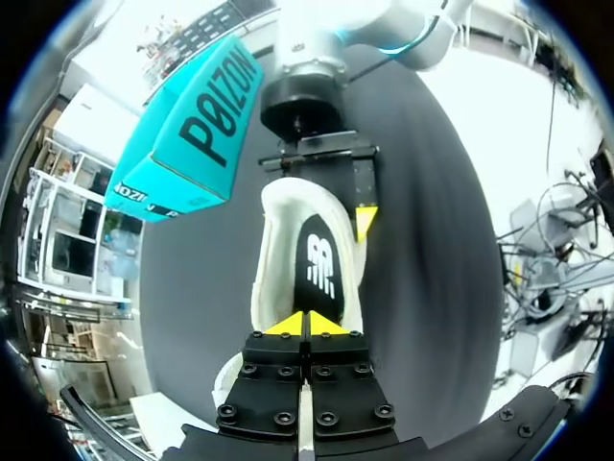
Question: Figure out the depth difference between the spot at pixel [187, 231] and the closer spot at pixel [467, 266]
(A) 166 mm (B) 322 mm
Answer: (A)

Question: From this vantage point, how far off is the white logo located at [320, 260]?
(A) 286 mm (B) 421 mm (C) 194 mm
Answer: (C)

Question: Work out how much farther the spot at pixel [395, 270] lies from the camera than the spot at pixel [270, 291] does.
(A) 47 mm (B) 119 mm (C) 75 mm
Answer: (A)

Question: Tell me whether the spot at pixel [156, 182] is closer to the camera than the spot at pixel [448, 324].
(A) No (B) Yes
Answer: (A)

Question: What's the depth to the spot at pixel [366, 281]?
(A) 52 mm (B) 132 mm (C) 211 mm (D) 83 mm
Answer: (C)

